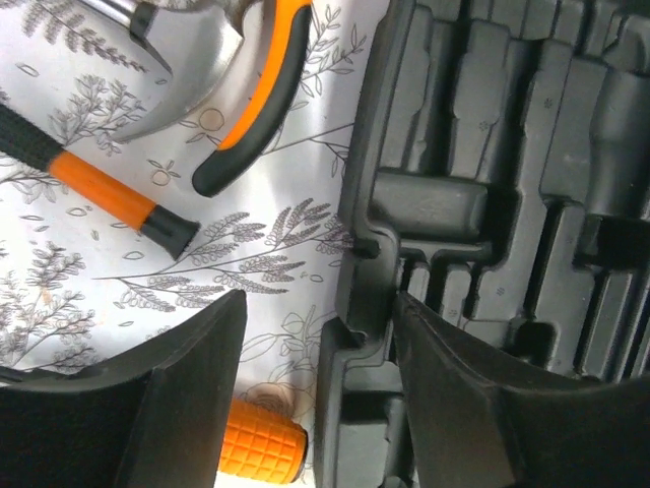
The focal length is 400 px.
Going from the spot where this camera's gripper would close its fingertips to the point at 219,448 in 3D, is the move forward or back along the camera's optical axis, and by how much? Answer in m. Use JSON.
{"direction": "back", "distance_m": 0.038}

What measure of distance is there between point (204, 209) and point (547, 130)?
0.427 feet

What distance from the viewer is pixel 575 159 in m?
0.158

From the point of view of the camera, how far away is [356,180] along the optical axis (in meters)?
0.128

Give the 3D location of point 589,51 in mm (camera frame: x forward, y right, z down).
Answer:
(149, 101, -76)

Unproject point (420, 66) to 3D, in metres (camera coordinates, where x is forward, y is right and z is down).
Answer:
(0.127, 0.030, -0.059)

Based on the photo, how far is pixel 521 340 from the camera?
0.588 feet

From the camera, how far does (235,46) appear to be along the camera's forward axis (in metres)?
0.121

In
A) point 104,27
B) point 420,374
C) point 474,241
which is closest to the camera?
point 420,374

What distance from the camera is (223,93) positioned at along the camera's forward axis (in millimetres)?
139

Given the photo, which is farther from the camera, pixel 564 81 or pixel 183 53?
pixel 564 81

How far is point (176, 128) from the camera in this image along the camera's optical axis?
0.137 meters

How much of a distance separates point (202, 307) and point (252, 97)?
0.268 ft

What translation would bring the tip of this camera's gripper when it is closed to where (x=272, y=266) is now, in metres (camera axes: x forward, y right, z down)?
(0.009, -0.018, -0.012)

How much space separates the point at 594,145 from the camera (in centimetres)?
16.4

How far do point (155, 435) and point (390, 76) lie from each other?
11.5 centimetres

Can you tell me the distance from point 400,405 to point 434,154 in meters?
0.101

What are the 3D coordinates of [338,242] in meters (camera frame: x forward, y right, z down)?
(0.162, 0.005, -0.003)

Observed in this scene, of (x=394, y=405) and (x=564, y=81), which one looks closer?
(x=564, y=81)

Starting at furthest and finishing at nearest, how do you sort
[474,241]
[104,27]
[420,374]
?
[474,241] > [104,27] > [420,374]

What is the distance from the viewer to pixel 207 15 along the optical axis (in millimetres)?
117

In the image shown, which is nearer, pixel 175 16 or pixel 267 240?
pixel 175 16

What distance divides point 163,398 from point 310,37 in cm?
12.7

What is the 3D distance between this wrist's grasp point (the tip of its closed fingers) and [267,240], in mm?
30

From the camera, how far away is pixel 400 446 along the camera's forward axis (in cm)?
16.7

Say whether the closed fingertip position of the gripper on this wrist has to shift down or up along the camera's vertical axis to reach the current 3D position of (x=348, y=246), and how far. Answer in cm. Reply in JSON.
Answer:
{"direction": "up", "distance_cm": 2.0}

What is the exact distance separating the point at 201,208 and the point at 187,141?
24 millimetres
